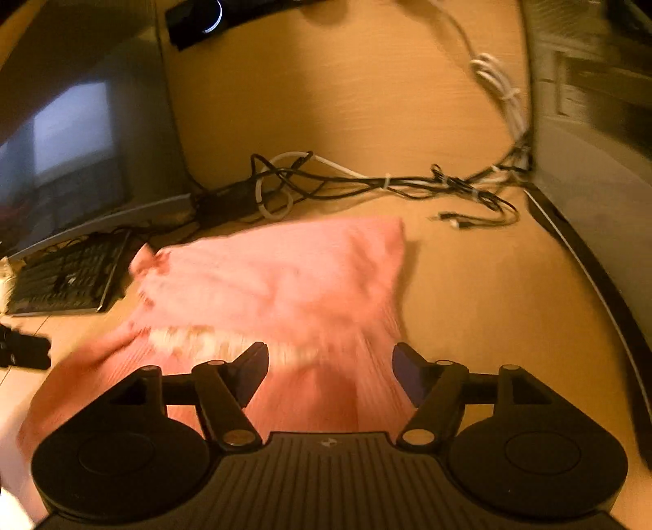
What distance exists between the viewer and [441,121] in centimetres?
35.3

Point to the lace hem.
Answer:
(196, 340)

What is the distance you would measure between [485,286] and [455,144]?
23.5 centimetres

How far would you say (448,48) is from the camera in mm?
288

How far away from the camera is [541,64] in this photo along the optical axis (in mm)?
206

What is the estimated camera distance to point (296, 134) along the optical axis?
406mm

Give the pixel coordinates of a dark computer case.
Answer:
(591, 134)

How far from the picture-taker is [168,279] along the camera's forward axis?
273 mm

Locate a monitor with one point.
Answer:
(78,134)

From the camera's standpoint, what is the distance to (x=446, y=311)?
226mm

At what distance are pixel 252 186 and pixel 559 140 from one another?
0.402 meters

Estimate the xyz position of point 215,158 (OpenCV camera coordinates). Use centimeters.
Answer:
(-18.8, -19.8, 44.8)

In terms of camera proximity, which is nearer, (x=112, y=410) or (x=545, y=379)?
(x=112, y=410)

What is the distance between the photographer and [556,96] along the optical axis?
209 mm

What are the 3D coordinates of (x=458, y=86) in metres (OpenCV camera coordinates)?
(0.171, -0.255, 0.318)

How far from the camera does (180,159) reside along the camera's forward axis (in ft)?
0.810

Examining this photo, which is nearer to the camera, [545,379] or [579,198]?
[545,379]

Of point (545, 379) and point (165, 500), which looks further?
point (545, 379)

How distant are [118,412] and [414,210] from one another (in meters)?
0.364

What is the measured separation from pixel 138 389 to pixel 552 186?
368 mm
